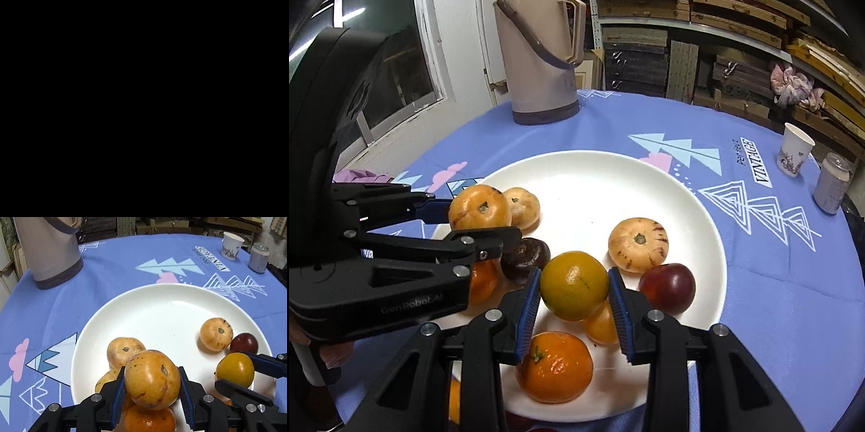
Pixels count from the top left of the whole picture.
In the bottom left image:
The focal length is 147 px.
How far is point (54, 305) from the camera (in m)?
0.259
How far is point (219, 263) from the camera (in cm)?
36.7
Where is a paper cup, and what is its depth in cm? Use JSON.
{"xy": [232, 246], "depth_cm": 35.3}
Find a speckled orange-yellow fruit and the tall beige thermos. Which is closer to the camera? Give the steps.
Speckled orange-yellow fruit: at (152, 379), depth ≈ 8.7 cm
Tall beige thermos: at (47, 227), depth ≈ 19.0 cm
Depths: 8.7 < 19.0
Answer: speckled orange-yellow fruit
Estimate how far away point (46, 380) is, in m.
0.166
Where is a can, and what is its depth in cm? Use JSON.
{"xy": [258, 258], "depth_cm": 32.2}
